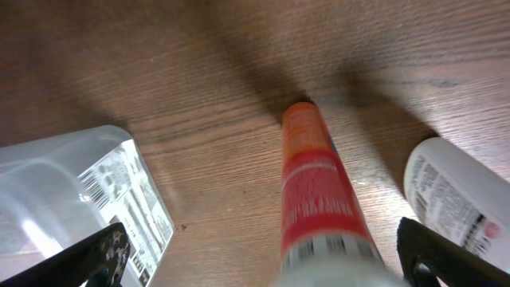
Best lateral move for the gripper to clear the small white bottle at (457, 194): left.
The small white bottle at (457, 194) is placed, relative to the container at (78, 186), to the right in this shot.
